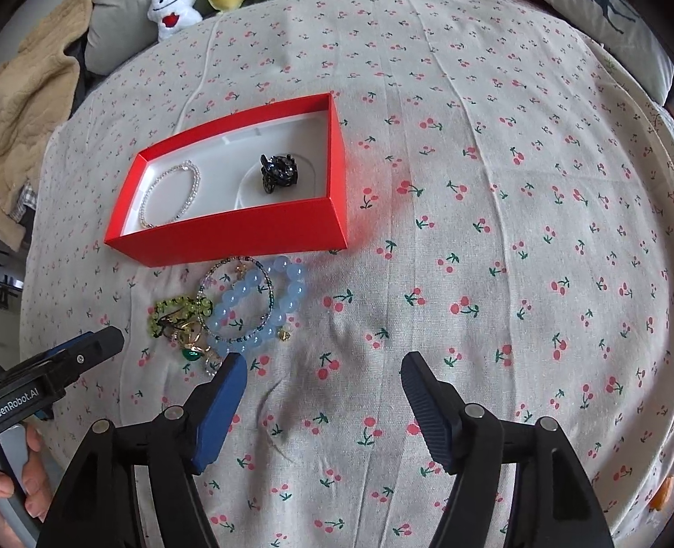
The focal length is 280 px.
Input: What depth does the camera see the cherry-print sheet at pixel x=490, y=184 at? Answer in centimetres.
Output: Looks like 17.4 centimetres.
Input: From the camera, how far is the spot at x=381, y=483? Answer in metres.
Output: Roughly 0.124 metres.
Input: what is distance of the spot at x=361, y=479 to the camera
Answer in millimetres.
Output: Depth: 127 millimetres.
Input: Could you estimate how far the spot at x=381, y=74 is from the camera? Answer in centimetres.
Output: It's roughly 22.7 centimetres from the lens.
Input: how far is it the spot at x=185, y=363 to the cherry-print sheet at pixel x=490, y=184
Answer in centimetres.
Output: 26.4 centimetres or so.
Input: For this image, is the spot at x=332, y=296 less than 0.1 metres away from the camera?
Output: No.
